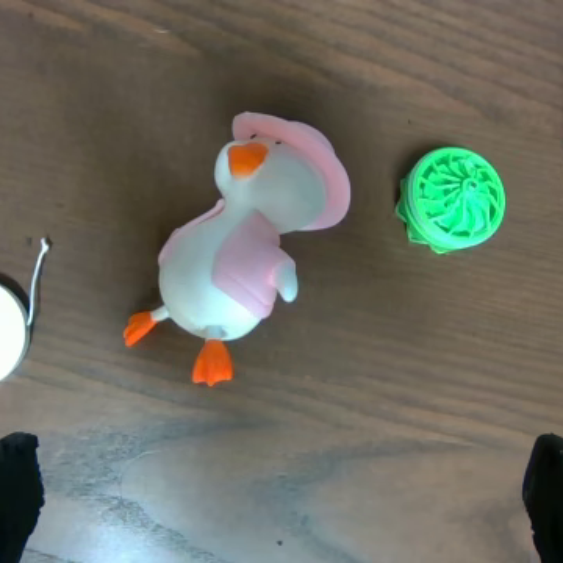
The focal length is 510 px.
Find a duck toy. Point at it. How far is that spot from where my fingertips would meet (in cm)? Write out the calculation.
Where the fingertips would meet: at (271, 462), depth ≈ 9.5 cm
Duck toy: at (229, 268), depth ≈ 20.6 cm
Forward = object depth − fingertip depth = 20.6 − 9.5 = 11.1 cm
Right of the fingertips ≈ -1.8 cm
Down from the fingertips ≈ -4.0 cm
Straight-line distance = √(forward² + right² + down²) = √(11.1² + (-1.8)² + (-4.0)²) = 11.9 cm
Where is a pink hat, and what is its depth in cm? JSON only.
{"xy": [252, 124], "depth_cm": 22.4}
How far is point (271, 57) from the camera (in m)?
0.28
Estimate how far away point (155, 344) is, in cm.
24.5
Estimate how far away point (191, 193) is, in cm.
25.9
